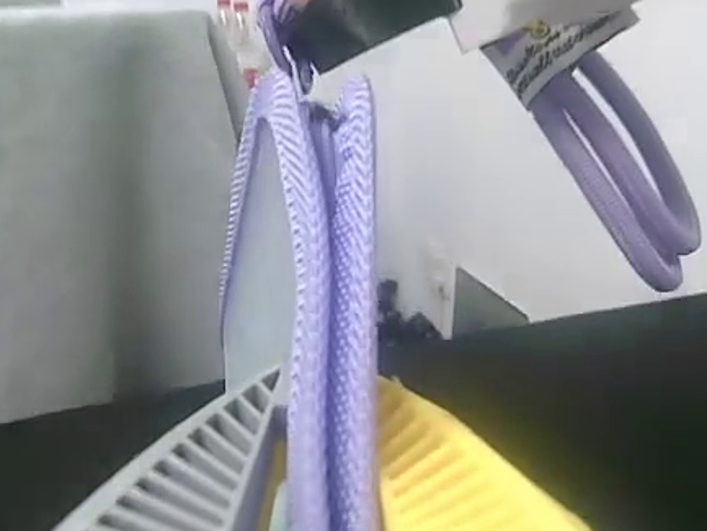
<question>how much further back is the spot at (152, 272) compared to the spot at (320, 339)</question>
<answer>Around 47.4 cm</answer>
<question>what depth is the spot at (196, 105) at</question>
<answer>Around 58.3 cm</answer>
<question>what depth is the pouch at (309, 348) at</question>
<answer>Around 11.6 cm</answer>
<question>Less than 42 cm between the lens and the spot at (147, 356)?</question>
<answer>No</answer>
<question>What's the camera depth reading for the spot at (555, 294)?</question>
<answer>Around 126.7 cm</answer>
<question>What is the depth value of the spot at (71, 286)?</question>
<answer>Around 55.1 cm</answer>
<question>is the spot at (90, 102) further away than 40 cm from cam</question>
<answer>Yes</answer>
